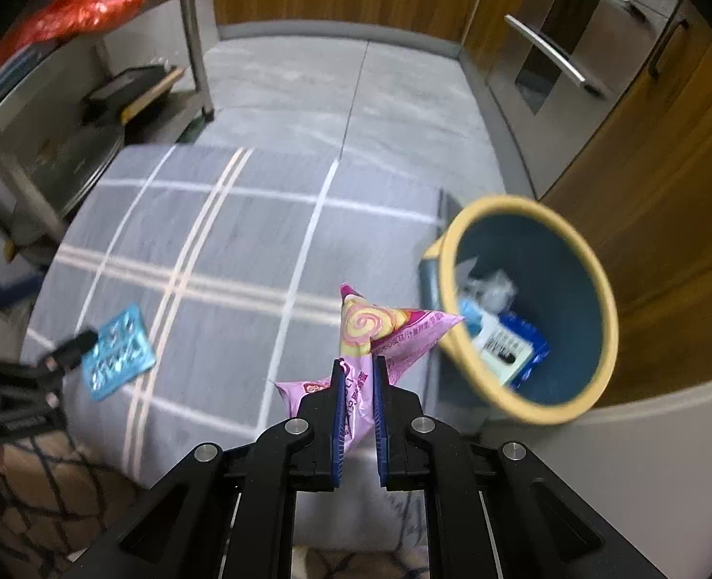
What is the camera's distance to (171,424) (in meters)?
0.21

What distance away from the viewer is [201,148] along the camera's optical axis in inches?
13.31

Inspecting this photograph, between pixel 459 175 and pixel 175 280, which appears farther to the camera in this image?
pixel 459 175

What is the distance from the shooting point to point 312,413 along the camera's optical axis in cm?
8.4

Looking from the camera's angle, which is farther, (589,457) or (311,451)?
(589,457)

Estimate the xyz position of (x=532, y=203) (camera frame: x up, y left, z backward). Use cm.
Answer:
(10.9, -22.0, -31.3)

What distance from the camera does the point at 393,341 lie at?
0.424ft

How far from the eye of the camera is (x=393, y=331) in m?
0.13

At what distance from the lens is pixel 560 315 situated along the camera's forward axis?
0.35 metres

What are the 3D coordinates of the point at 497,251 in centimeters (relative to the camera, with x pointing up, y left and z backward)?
(5.5, -20.1, -38.6)

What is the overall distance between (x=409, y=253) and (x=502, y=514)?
0.27 meters

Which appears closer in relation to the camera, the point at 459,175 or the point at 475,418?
the point at 475,418

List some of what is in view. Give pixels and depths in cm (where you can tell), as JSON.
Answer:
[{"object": "pack", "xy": [118, 351], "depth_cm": 21.8}, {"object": "pink candy wrapper", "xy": [385, 326], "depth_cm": 12.9}, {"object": "yellow-rimmed blue bin", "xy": [596, 286], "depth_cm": 29.1}, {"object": "oven", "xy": [567, 64]}]

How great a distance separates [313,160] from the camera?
13.45 inches

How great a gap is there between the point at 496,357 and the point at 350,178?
306mm

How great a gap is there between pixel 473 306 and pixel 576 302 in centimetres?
15.4

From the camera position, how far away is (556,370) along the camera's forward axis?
0.33 meters

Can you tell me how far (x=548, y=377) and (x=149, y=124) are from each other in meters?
0.97
